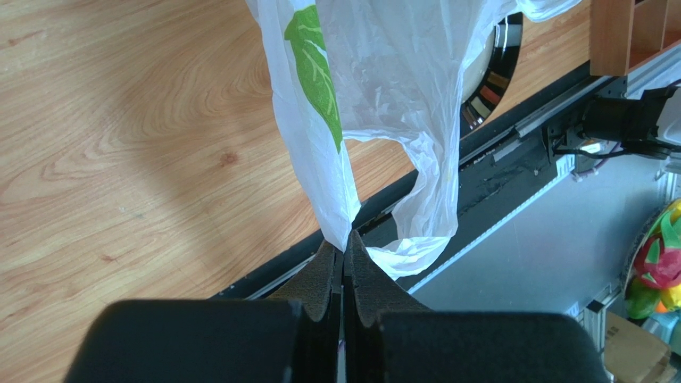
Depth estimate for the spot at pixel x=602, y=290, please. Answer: 782 mm
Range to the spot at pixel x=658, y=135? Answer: 419 mm
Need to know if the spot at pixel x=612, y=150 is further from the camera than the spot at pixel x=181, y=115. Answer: yes
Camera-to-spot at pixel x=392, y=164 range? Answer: 401 mm
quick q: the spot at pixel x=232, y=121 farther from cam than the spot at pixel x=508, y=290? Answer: no
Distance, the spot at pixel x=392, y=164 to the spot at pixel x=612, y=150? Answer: 433 mm
